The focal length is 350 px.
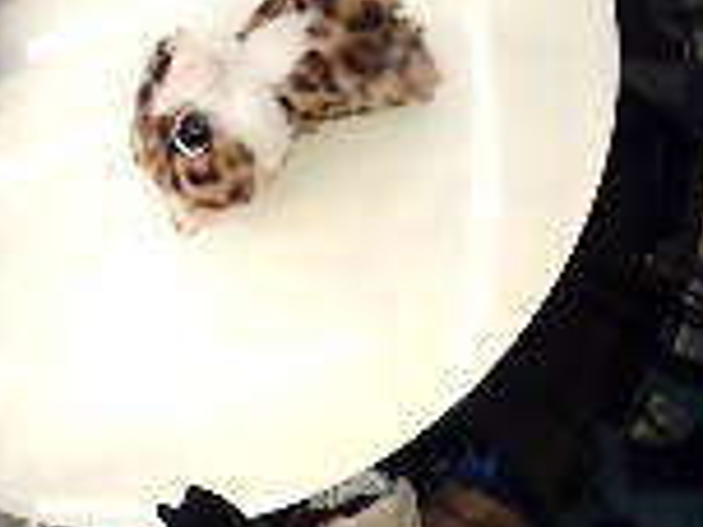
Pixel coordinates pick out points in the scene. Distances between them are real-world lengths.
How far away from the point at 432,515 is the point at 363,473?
24.4 centimetres

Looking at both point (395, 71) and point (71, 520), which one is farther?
point (71, 520)

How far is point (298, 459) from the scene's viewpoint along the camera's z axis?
26.1cm

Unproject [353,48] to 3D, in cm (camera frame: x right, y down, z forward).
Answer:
(0.5, -8.3, 12.7)

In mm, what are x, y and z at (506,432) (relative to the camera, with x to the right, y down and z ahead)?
(697, 692, 1398)

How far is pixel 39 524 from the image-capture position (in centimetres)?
28.0

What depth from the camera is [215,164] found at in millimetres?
127

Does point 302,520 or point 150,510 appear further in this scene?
point 302,520

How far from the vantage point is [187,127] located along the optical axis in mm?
125

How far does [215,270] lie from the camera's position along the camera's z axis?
0.200 metres

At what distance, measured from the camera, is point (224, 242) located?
0.646ft

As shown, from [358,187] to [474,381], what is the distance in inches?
7.06

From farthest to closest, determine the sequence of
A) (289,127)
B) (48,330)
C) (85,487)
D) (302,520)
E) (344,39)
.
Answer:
1. (302,520)
2. (85,487)
3. (48,330)
4. (289,127)
5. (344,39)

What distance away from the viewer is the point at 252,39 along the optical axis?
130 millimetres

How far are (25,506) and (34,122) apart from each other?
1.339 ft

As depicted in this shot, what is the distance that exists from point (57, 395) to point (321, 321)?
0.708 feet

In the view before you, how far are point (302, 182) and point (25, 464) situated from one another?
36.6cm

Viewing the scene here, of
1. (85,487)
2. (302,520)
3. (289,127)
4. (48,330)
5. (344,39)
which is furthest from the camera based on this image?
(302,520)

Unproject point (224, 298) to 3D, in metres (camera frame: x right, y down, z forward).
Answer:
(-0.078, 0.022, 0.207)

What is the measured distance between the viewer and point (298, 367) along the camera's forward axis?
0.234 metres

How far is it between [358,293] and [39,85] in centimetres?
24.1

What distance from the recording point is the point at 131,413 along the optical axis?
8.42 inches

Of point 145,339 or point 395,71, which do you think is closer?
point 395,71
